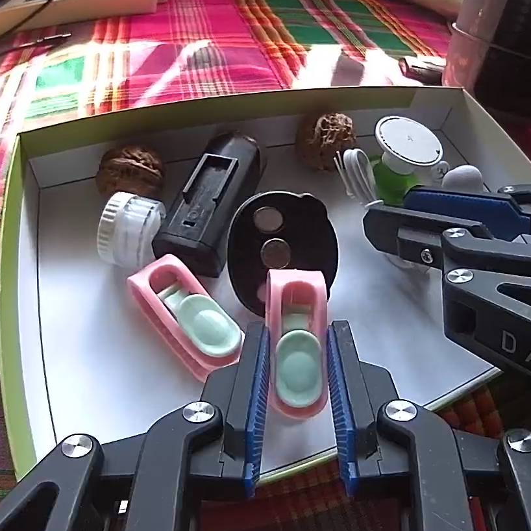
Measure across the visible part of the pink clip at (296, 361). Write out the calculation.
Physical size ~ 4.5 cm
Edges: (296, 270), (297, 417)
Size in the image = sqrt((297 - 296)**2 + (417 - 270)**2) = 147 px
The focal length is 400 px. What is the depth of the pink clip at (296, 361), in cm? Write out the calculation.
Distance from the camera = focal length * physical size / size in the image = 400 * 4.5 / 147 = 12.2 cm
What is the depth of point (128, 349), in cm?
12.9
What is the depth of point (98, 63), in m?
0.23
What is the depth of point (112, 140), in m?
0.16
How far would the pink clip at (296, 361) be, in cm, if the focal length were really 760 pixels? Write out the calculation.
Distance from the camera = focal length * physical size / size in the image = 760 * 4.5 / 147 = 23.3 cm
